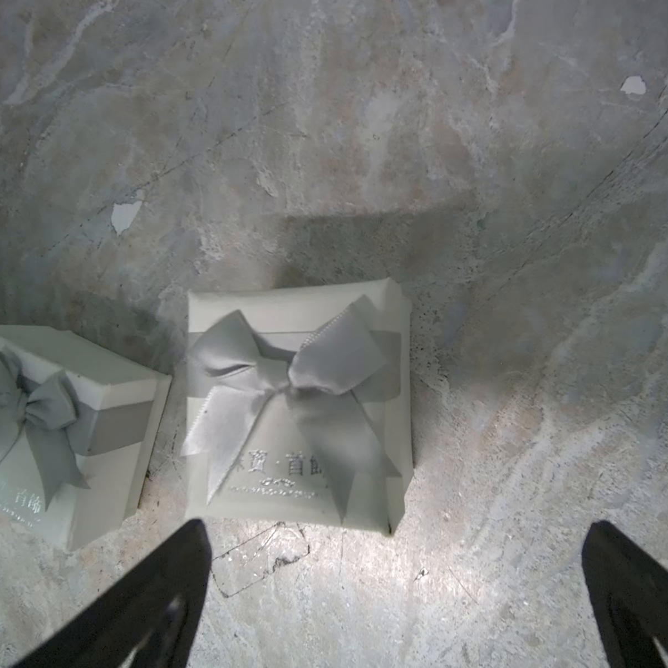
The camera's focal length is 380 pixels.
Name the object, the white cardboard box at (109,381) or the white square gift box at (298,421), that is closer to the gripper's fingertips. -> The white square gift box.
The grey satin bow at (339,358) is fixed in place; which horizontal direction should the white cardboard box at (109,381) be shifted to reach it? -> Right.
Does a forward translation of 30 mm carry the gripper's fingertips past the point level with the grey satin bow at (339,358)? -> No.
